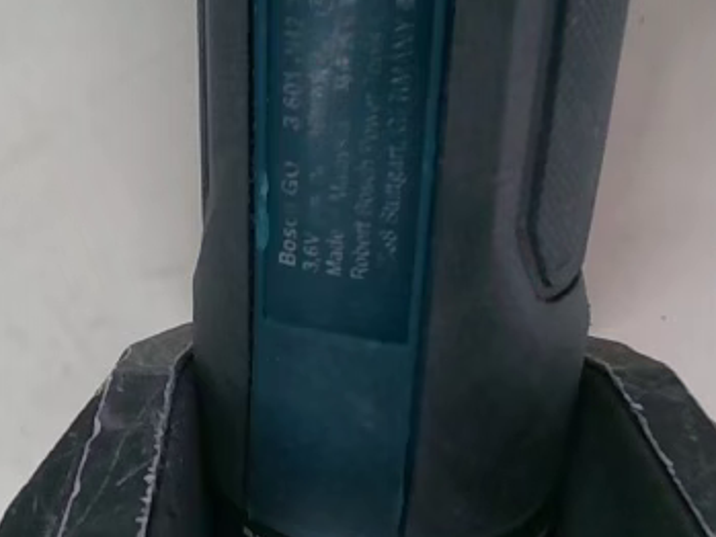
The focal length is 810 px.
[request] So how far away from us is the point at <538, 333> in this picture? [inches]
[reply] 2.8 inches
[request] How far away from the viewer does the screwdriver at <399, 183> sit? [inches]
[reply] 2.5 inches
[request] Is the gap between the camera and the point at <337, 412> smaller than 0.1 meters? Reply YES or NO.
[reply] YES
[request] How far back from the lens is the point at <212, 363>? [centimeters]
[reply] 7.6 centimeters
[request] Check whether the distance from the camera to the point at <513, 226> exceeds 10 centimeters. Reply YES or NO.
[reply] NO
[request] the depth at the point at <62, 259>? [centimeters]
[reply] 10.6 centimeters
